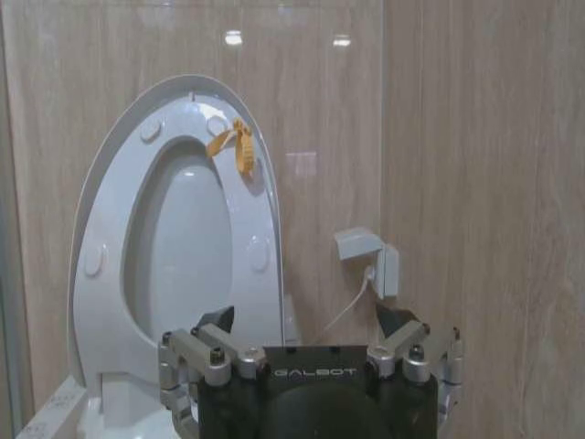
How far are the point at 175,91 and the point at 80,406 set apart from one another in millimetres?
509

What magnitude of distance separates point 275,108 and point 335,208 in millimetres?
286

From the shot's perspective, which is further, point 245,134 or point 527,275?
point 245,134

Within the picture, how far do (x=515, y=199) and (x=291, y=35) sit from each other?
675 mm

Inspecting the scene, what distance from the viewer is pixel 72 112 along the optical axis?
0.85 meters

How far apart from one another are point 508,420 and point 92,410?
2.315ft

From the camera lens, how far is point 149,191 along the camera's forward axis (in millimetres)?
575

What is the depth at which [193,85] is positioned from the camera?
0.61 m

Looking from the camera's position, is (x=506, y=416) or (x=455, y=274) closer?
(x=506, y=416)

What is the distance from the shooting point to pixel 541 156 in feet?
1.12

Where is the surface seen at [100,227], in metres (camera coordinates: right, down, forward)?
(-0.358, 0.006, 0.541)

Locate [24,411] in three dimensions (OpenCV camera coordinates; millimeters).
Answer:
(-812, 426, 882)

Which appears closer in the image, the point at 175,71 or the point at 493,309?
the point at 493,309

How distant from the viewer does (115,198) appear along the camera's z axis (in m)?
0.55

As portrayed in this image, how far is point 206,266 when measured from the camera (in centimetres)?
60.0

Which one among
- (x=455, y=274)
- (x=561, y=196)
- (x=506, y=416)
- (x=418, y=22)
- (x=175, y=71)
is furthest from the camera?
(x=175, y=71)

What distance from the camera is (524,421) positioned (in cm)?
36.4

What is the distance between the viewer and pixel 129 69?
842 mm

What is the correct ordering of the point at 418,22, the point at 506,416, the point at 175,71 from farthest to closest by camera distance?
the point at 175,71 > the point at 418,22 > the point at 506,416

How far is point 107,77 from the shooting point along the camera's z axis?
84.2 centimetres

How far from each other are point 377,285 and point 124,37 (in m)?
0.88

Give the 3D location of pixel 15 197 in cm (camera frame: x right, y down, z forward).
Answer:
(-81.6, -5.6, 85.6)

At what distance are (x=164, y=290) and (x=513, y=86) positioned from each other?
2.083 feet
